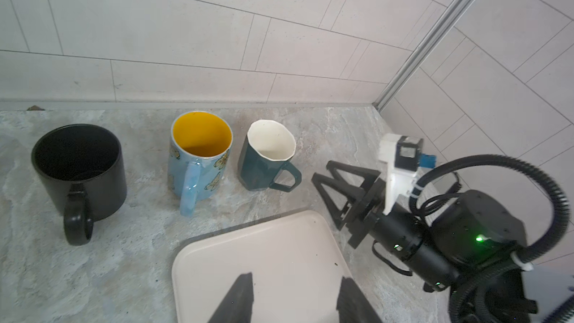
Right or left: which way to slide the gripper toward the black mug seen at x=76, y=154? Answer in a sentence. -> For alignment with the black mug seen at x=76, y=154, the direction of travel is left.
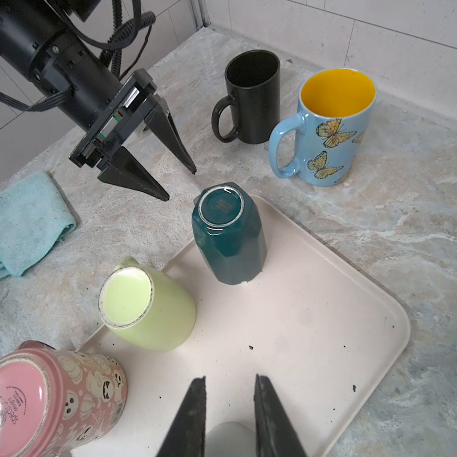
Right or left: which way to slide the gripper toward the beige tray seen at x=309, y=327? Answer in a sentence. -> For alignment with the beige tray seen at x=309, y=327, the direction of travel is right.
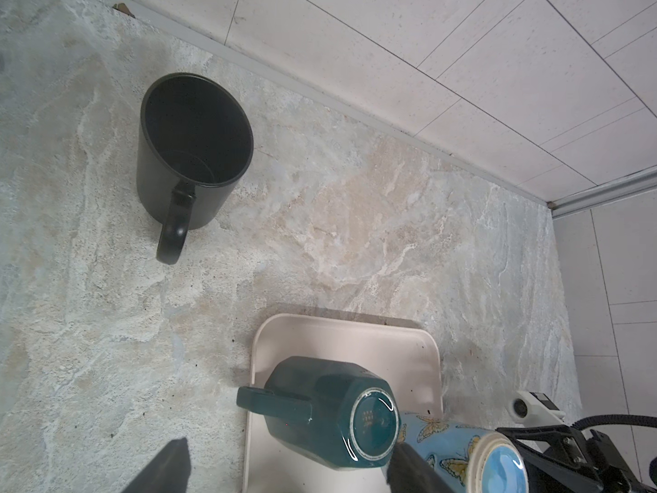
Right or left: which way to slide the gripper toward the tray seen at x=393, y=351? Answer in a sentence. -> For alignment with the tray seen at x=393, y=351, the direction of travel is right.
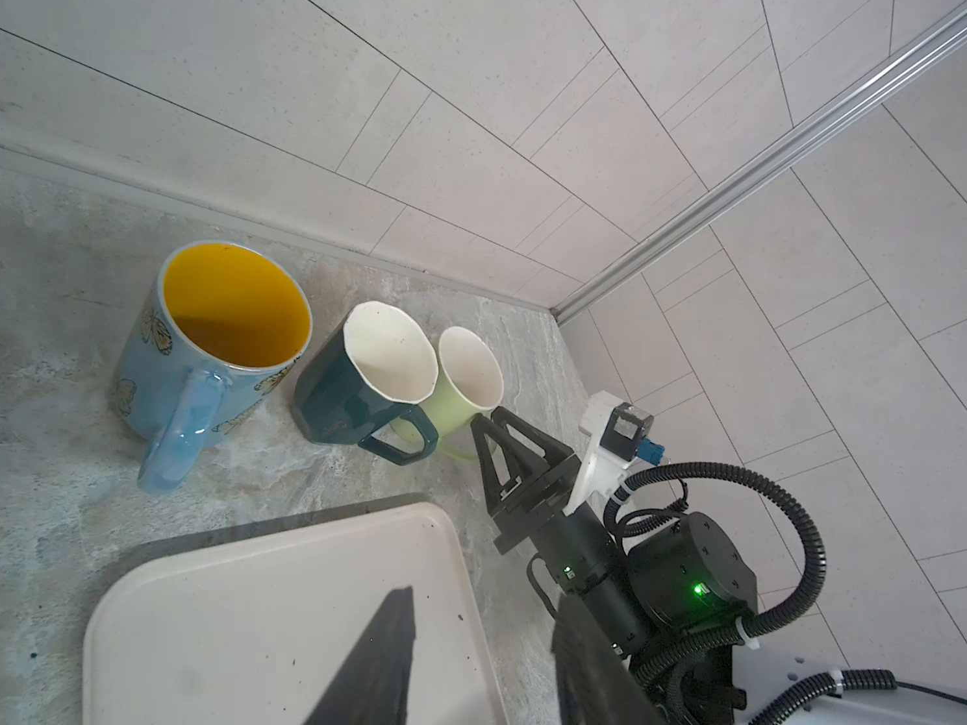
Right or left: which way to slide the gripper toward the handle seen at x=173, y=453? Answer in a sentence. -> For alignment with the handle seen at x=173, y=453, the direction of travel is left.
